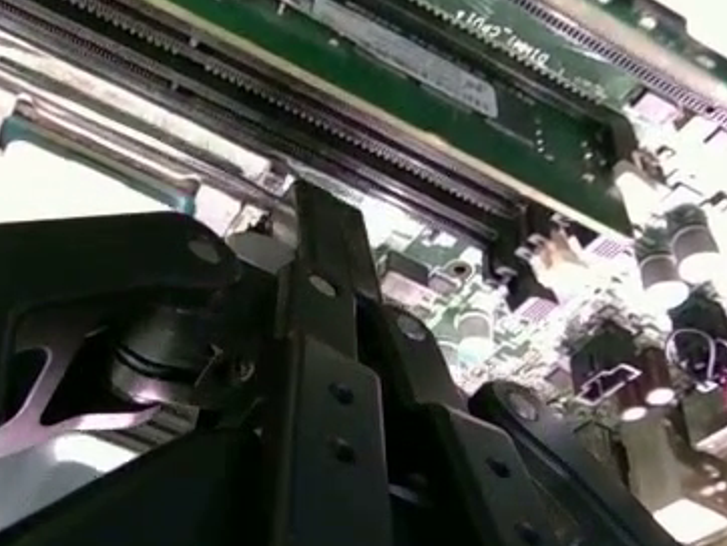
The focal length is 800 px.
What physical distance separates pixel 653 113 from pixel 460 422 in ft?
0.25

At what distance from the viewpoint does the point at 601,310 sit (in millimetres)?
187

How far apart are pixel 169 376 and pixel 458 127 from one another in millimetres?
56

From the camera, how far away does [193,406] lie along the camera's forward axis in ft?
0.36

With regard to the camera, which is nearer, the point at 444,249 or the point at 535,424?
the point at 535,424

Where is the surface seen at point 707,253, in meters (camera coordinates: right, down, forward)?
(0.066, -0.004, 0.163)

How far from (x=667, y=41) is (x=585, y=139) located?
7.9cm

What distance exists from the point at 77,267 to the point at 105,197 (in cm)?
7.2

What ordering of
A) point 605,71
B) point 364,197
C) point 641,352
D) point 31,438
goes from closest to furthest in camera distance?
1. point 31,438
2. point 605,71
3. point 364,197
4. point 641,352

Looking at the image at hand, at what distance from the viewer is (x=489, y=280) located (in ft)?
0.53

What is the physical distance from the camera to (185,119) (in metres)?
0.15

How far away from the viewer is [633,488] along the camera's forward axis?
0.662 ft

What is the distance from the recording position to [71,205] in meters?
0.16

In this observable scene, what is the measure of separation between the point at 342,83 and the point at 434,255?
72mm

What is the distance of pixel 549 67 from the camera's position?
14.5 centimetres

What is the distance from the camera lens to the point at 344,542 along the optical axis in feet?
0.24

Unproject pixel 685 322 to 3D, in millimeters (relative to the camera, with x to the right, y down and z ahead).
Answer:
(69, 11, 182)

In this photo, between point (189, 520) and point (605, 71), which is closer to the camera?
point (189, 520)

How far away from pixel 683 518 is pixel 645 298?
0.174 feet

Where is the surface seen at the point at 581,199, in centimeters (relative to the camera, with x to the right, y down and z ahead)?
(3.3, -1.1, 12.8)

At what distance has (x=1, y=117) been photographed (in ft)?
0.49

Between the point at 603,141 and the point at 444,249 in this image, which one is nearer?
the point at 603,141

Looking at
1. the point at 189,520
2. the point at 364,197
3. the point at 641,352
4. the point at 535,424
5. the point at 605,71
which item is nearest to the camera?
the point at 189,520
